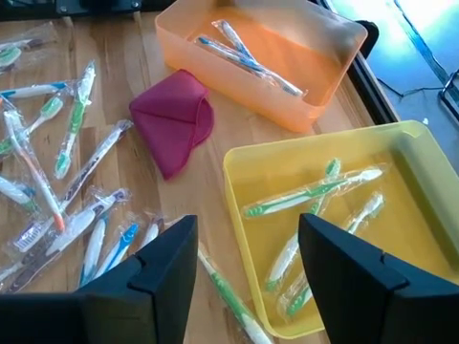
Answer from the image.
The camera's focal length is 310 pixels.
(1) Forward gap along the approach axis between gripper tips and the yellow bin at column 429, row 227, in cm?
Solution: Estimated 22.8 cm.
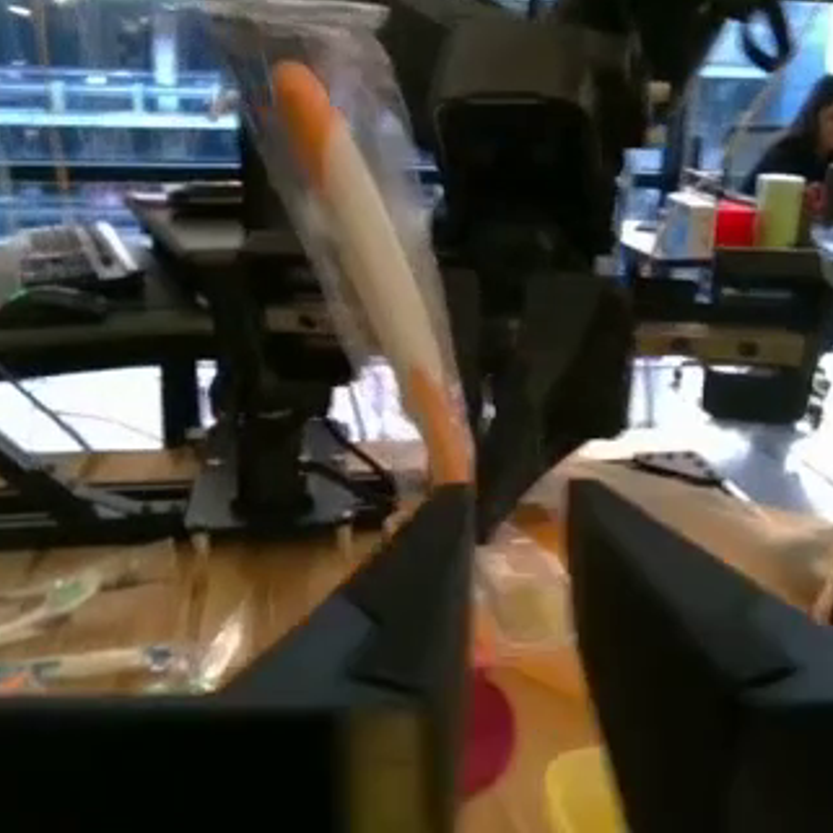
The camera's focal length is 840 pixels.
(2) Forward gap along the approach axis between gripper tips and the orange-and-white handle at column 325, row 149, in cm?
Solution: Estimated 5.3 cm.
